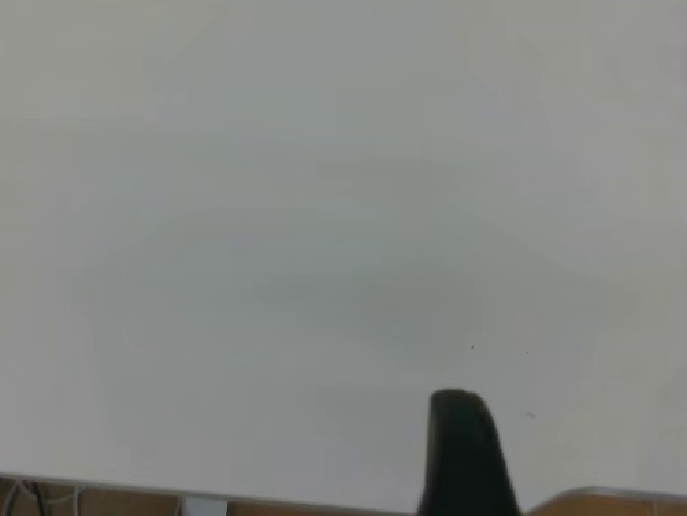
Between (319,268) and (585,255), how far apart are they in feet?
0.538

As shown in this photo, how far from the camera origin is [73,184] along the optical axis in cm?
54.3

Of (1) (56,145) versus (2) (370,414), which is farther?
(1) (56,145)

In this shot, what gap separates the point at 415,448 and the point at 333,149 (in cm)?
45.9

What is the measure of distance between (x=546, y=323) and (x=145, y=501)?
0.850 meters

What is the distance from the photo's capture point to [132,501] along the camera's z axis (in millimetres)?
1188

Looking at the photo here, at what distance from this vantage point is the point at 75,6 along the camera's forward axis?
607 millimetres

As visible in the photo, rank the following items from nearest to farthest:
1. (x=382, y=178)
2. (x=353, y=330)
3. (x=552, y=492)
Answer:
(x=552, y=492) < (x=353, y=330) < (x=382, y=178)

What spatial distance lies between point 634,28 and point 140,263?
1.242 ft

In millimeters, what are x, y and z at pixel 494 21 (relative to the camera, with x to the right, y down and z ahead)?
(108, -169, 602)

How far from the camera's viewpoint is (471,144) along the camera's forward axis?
55.8cm

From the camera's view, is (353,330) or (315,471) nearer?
(315,471)

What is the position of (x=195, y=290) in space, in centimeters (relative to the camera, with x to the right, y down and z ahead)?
(-9.1, 2.0, 51.1)

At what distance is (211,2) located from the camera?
609 mm

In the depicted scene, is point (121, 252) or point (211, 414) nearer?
point (211, 414)

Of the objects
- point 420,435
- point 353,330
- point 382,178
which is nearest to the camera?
point 420,435

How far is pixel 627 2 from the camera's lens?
0.610m

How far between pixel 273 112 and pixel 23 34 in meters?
0.191

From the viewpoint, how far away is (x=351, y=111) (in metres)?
0.569

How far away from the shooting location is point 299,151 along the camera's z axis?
1.821ft

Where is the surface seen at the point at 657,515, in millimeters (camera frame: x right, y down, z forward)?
(419, 345, 1142)

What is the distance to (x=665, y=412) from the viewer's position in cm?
48.0

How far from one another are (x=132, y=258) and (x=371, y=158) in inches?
6.58
